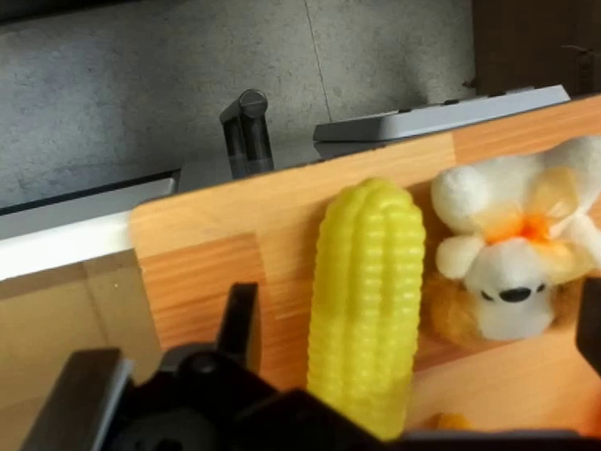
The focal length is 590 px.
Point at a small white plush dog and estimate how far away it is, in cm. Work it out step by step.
Location: (508, 269)
Opposite edges: (515, 340), (524, 154)
Span in pixels = √((524 − 515)² + (340 − 154)²) = 186 px
Physical span ≈ 5.6 cm
Depth = focal length × physical span ÷ span in pixels = 590 × 5.6 ÷ 186 = 17.8 cm
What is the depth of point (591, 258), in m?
0.169
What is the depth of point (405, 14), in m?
0.788
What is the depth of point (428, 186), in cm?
19.3
